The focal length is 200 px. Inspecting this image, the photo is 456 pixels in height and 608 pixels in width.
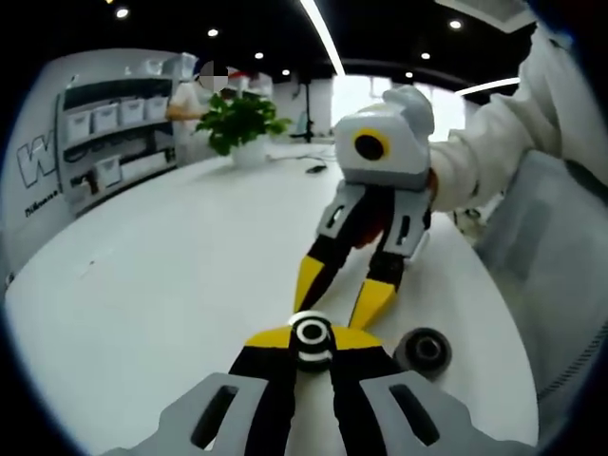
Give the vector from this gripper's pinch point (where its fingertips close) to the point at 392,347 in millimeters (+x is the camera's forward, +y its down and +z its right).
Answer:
(8, 27, 58)

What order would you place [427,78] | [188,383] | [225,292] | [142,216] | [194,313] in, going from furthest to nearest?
[427,78], [142,216], [225,292], [194,313], [188,383]

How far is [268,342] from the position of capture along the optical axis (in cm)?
8.5

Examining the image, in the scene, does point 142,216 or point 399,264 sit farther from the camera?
point 142,216

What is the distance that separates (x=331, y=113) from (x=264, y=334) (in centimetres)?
551.0

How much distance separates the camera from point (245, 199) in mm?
400

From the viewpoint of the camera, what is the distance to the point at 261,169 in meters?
0.674

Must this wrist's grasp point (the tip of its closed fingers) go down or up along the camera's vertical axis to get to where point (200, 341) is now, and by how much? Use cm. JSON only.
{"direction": "down", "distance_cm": 2.7}

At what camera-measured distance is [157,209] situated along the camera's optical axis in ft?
1.243

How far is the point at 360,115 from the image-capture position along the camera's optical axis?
12.4cm

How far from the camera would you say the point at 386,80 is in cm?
385.8

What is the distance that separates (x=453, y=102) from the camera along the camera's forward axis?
136.50 inches

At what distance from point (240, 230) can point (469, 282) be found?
1.020ft

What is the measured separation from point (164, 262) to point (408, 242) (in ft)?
0.876

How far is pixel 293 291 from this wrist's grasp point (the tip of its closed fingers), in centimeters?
6.7

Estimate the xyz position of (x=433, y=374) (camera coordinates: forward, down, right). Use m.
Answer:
(0.083, 0.087, 0.076)

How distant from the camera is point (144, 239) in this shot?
257 millimetres

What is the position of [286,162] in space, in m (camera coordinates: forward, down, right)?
(0.786, -0.282, -0.094)

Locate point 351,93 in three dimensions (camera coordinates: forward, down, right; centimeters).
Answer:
(424.4, -358.0, 109.6)

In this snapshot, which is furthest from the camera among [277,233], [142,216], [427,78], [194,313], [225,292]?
[427,78]

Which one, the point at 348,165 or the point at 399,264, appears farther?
the point at 348,165

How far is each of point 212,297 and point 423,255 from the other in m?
0.243

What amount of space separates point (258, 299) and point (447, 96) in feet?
20.200

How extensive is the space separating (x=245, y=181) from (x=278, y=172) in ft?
0.445

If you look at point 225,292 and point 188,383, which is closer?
point 188,383

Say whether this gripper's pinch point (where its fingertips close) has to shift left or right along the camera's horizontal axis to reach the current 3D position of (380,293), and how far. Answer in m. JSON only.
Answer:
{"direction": "right", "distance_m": 0.042}

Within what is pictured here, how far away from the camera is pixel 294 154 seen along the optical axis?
3.330 feet
